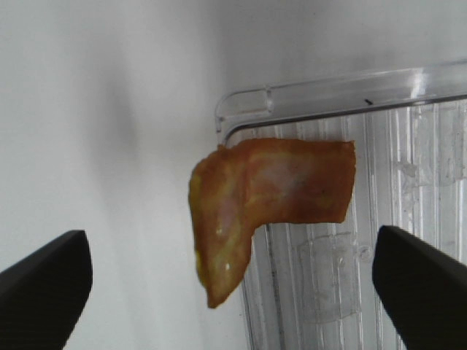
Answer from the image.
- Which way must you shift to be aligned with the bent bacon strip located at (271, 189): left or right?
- right
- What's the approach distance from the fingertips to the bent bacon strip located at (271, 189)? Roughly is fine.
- 6 cm
